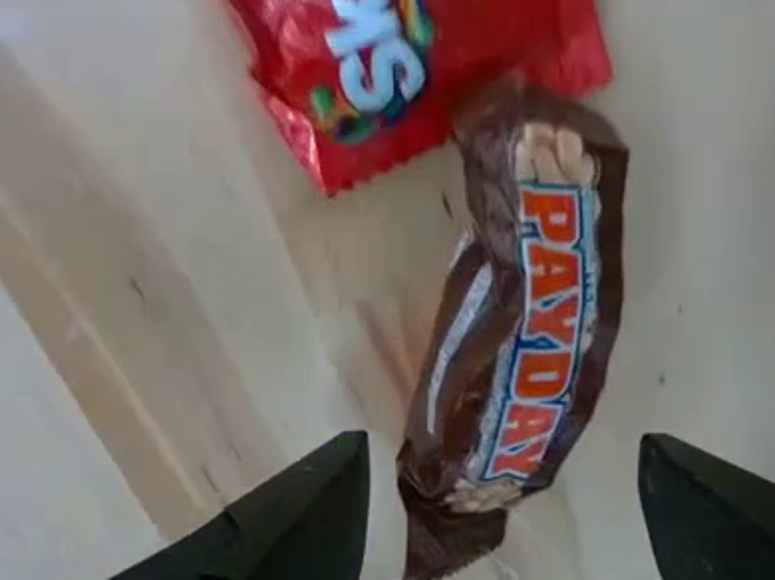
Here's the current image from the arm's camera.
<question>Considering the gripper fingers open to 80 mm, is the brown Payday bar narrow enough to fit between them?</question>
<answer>yes</answer>
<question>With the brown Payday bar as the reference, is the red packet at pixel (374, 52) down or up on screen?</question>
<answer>up</answer>
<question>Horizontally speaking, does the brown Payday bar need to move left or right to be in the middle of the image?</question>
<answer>left</answer>
